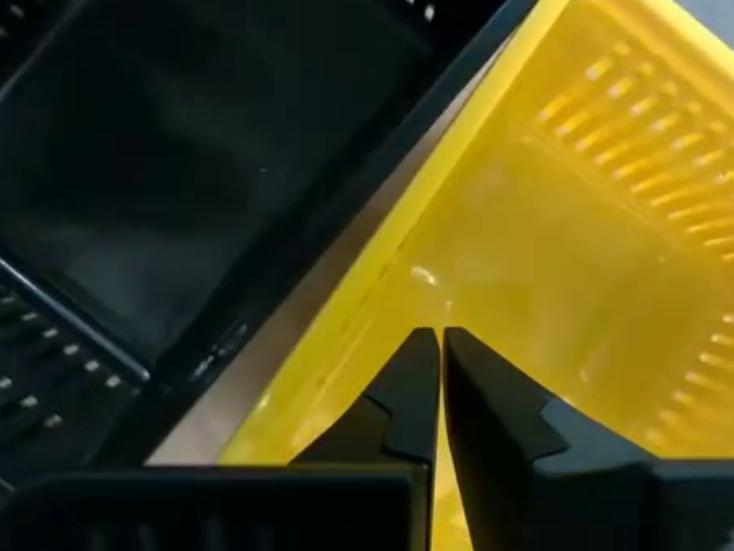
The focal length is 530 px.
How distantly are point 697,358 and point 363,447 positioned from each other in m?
0.169

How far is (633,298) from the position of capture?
0.184 metres

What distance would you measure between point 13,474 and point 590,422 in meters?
0.109

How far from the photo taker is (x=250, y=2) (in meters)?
0.175

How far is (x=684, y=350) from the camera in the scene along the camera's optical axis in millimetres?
185

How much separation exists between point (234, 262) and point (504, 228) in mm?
89

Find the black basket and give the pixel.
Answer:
[126, 188]

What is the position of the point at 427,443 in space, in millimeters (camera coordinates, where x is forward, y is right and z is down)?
(63, 7, 20)

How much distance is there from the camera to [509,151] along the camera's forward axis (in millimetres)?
172

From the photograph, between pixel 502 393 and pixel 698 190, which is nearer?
pixel 502 393

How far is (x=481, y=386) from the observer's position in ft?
0.258

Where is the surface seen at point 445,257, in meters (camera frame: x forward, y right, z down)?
(0.171, 0.026, -0.006)

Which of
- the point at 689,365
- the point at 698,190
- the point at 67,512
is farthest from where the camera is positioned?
the point at 689,365

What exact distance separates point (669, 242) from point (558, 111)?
0.067 m

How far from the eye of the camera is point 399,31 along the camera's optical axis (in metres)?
0.174

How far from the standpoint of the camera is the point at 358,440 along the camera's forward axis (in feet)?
0.208

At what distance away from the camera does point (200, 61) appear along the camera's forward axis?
0.174 m

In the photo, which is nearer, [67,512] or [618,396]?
[67,512]
